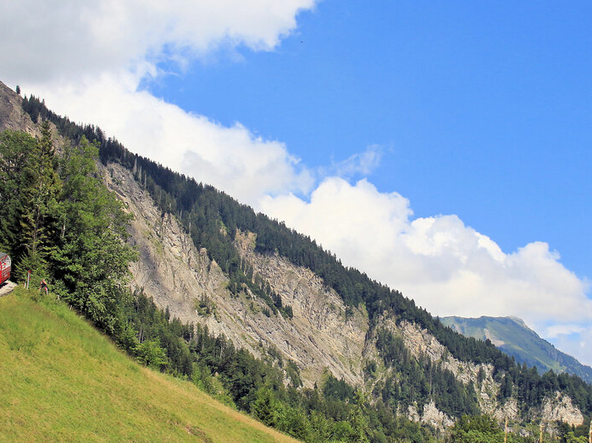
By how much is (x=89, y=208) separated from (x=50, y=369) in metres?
19.1

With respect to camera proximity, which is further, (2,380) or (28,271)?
(28,271)

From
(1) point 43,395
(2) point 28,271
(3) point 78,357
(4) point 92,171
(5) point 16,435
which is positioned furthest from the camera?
(4) point 92,171

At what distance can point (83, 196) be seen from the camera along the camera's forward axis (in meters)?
47.9

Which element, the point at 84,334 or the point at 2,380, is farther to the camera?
the point at 84,334

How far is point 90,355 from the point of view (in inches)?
1409

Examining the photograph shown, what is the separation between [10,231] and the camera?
1817 inches

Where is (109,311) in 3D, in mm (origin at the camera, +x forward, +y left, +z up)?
(46596, 16463, -8073)

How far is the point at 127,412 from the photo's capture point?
31.9 meters

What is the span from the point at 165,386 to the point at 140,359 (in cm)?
681

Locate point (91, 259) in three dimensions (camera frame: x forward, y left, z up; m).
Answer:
(45.05, 17.30, -3.37)

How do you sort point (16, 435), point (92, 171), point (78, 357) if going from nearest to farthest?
point (16, 435)
point (78, 357)
point (92, 171)

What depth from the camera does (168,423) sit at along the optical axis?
33.8m

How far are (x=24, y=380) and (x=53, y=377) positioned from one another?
2417 millimetres

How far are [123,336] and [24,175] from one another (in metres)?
16.5

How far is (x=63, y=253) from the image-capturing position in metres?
44.7

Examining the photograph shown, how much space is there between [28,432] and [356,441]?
17787 mm

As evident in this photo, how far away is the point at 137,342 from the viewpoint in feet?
170

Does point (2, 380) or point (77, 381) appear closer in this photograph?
point (2, 380)

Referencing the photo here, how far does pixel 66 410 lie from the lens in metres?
28.1

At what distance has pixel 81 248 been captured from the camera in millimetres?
45363

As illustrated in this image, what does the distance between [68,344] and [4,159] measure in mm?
24587

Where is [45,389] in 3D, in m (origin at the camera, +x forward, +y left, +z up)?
(28.69, 13.72, -9.26)
